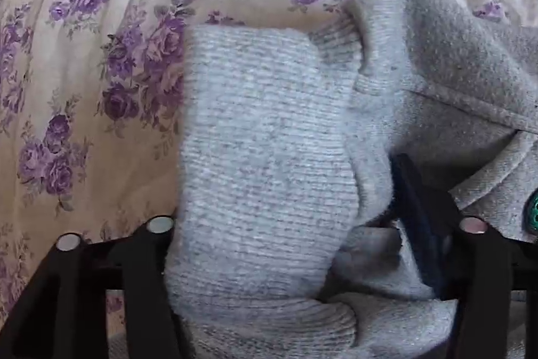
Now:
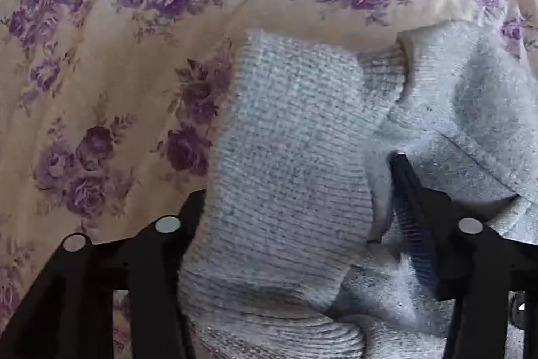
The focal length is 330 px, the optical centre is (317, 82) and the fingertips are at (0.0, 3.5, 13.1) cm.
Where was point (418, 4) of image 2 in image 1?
out of view
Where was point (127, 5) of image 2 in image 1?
[58, 17]
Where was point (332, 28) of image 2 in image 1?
out of view
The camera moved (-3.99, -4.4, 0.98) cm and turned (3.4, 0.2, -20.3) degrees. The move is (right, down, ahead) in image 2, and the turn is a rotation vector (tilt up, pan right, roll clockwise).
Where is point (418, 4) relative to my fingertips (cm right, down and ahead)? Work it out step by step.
In image 1: out of view, so can't triangulate
Estimated depth ≈ 16.4 cm
Right of the camera ≈ 5.3 cm
Down from the camera ≈ -4.1 cm
From the fingertips = (right, down, depth) − fingertips = (5.3, -4.1, 16.4) − (0.0, 3.5, 13.1) = (5.3, -7.6, 3.3) cm
Between the fingers? no
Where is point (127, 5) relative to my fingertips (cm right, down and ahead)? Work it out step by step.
In image 1: (58, 17)
Lens distortion: too large to triangulate
Estimated depth ≈ 15.0 cm
Right of the camera ≈ -10.0 cm
Down from the camera ≈ -4.1 cm
From the fingertips = (right, down, depth) − fingertips = (-10.0, -4.1, 15.0) − (0.0, 3.5, 13.1) = (-10.0, -7.6, 1.9) cm
Between the fingers? no
